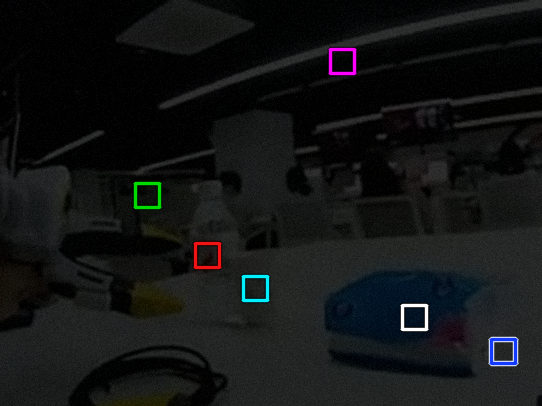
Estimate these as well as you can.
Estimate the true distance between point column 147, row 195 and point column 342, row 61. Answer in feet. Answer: roughly 10.2 feet
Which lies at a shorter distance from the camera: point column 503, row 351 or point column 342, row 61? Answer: Point column 503, row 351.
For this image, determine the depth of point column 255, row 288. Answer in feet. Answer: About 1.6 feet from the camera.
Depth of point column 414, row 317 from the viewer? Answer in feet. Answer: It's about 1.1 feet away.
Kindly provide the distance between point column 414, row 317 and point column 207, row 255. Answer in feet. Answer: ~1.0 feet
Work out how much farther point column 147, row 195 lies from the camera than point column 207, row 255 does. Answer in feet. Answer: Roughly 17.4 feet farther from the camera.
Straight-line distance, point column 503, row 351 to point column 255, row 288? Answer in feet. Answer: roughly 0.9 feet
